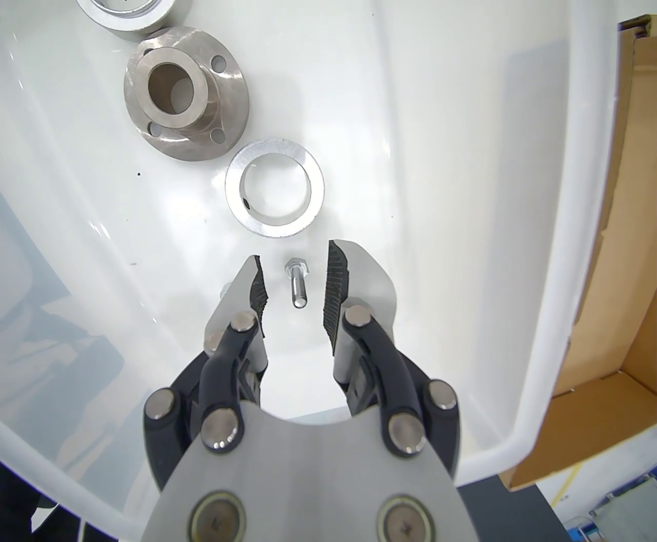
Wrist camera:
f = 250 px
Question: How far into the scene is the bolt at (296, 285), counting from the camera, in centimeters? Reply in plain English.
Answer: Close to 15.2cm.

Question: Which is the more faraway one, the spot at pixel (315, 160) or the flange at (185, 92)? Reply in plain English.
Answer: The farther one is the spot at pixel (315, 160).

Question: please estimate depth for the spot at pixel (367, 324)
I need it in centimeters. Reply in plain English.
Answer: Its depth is about 8.5cm.

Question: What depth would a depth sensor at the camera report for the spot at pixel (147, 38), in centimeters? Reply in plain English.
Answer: The depth is 9.9cm.

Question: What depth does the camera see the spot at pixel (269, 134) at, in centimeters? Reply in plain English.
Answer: It's roughly 13.0cm from the lens.

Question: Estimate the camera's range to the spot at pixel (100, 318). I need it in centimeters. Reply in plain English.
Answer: 16.5cm or so.

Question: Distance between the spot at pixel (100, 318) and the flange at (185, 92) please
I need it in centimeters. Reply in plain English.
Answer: Looks like 15.6cm.

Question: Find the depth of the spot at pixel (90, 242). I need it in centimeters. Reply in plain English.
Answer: The spot at pixel (90, 242) sits about 14.4cm away.

